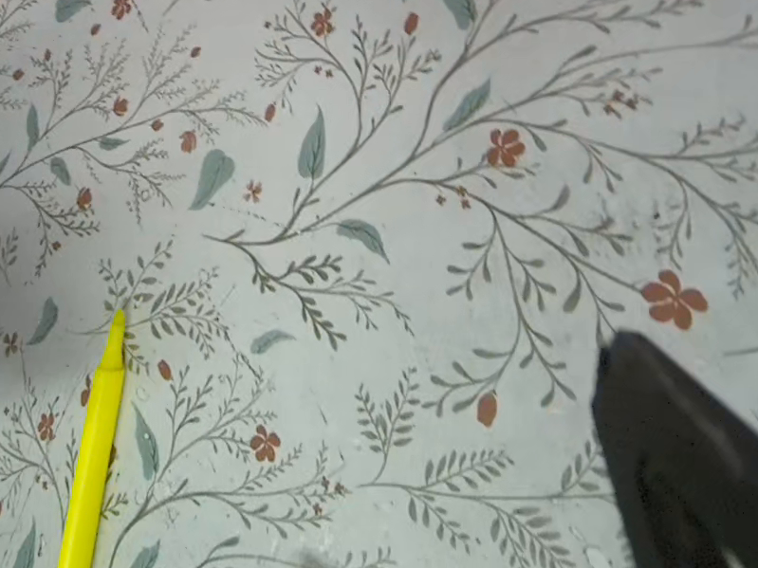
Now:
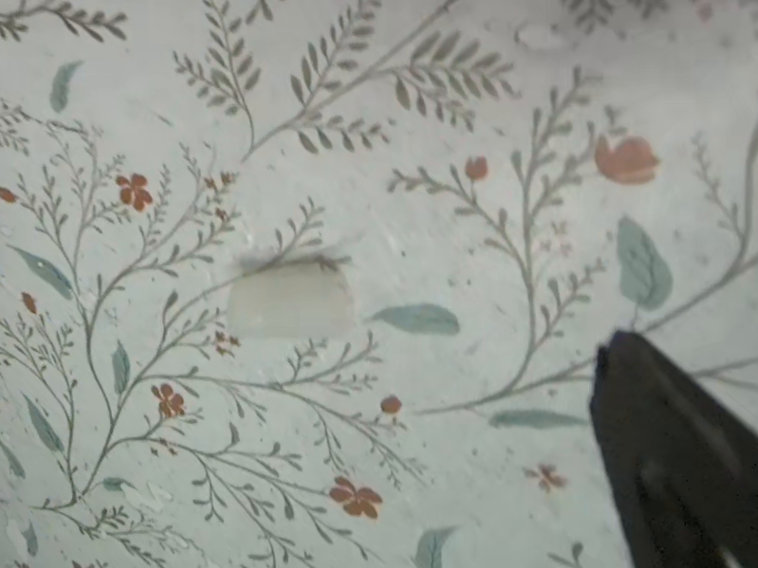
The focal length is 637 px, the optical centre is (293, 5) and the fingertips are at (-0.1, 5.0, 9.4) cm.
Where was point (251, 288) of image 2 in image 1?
out of view
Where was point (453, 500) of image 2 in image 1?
out of view
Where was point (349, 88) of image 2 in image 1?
[463, 497]
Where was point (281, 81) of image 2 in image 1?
[421, 457]
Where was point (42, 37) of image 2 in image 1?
[279, 303]
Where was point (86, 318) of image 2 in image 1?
[148, 503]
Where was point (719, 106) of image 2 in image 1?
out of view
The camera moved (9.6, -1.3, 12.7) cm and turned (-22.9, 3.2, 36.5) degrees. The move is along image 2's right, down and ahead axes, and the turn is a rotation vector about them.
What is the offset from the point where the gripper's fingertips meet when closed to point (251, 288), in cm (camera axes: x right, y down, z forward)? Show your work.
In image 1: out of view, so can't triangulate
Depth ≈ 19.7 cm
Right of the camera ≈ -1.3 cm
Down from the camera ≈ 8.2 cm
Offset = (right, down, depth) - fingertips = (-1.3, 8.2, 19.7) - (-0.1, 5.0, 9.4) = (-1.2, 3.2, 10.3) cm
Between the fingers? no
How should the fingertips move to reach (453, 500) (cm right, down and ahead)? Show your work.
In image 1: out of view, so can't triangulate
Depth ≈ 19.5 cm
Right of the camera ≈ 4.9 cm
Down from the camera ≈ 14.2 cm
Offset = (right, down, depth) - fingertips = (4.9, 14.2, 19.5) - (-0.1, 5.0, 9.4) = (5.0, 9.2, 10.1) cm
Between the fingers? no
